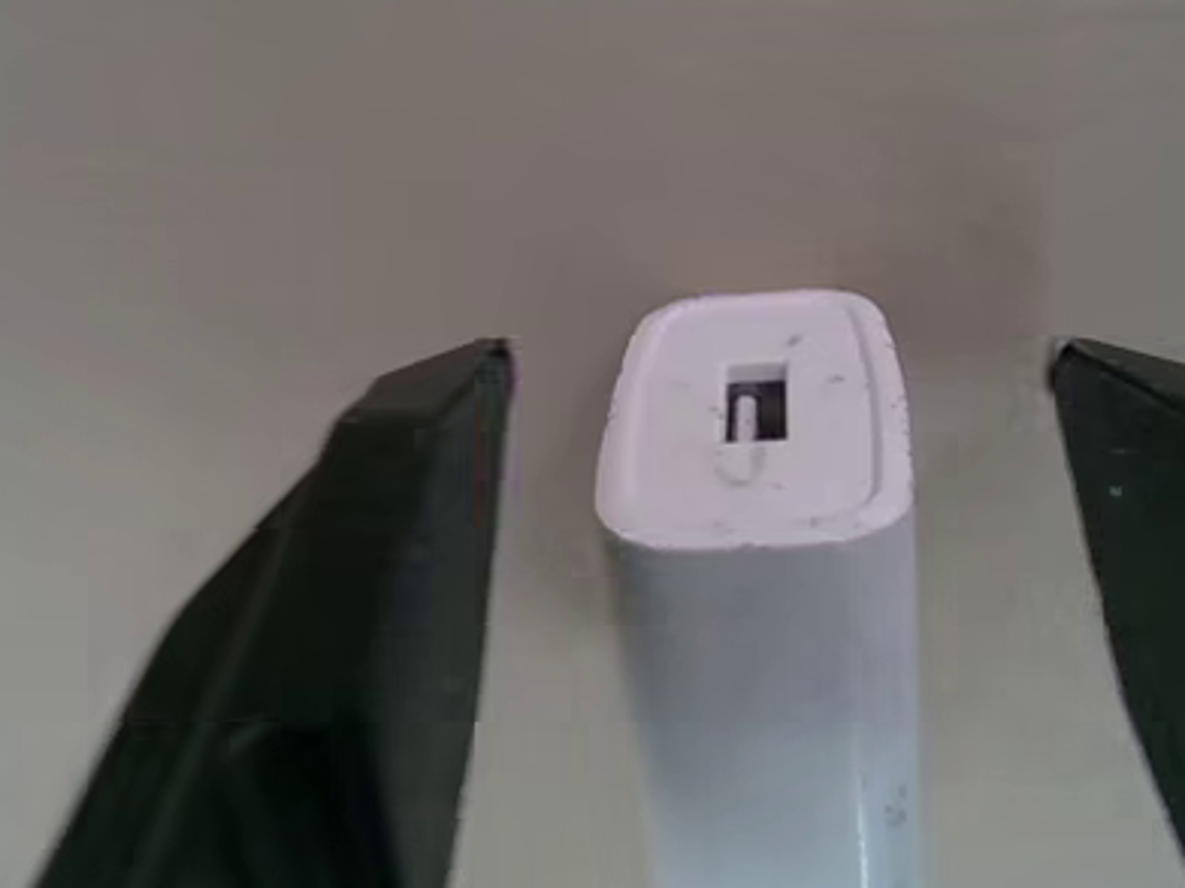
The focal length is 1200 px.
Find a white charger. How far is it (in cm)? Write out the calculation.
Pixel: (763, 590)
Opposite edges: (619, 650), (918, 634)
Span in the image = sqrt((918 - 619)^2 + (650 - 634)^2) = 299 px
Physical span: about 2.3 cm
Depth = focal length * physical span / span in the image = 1200 * 2.3 / 299 = 9.2 cm
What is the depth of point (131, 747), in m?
0.065
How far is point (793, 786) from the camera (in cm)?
9.4
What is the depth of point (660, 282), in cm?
11.7
